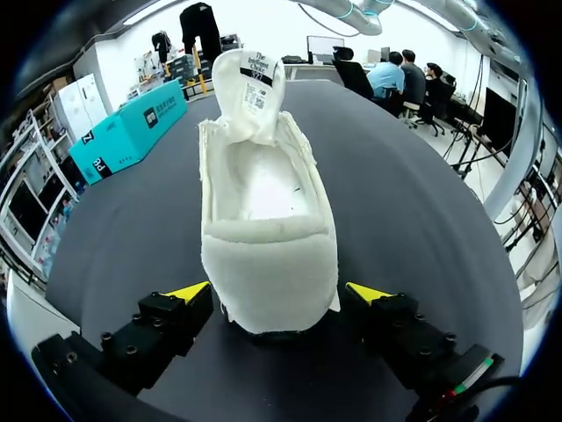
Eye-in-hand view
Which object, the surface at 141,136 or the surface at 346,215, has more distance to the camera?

The surface at 141,136 is deeper.

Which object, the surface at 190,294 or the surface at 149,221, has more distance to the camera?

The surface at 149,221 is deeper.

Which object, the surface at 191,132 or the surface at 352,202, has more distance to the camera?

The surface at 191,132 is deeper.

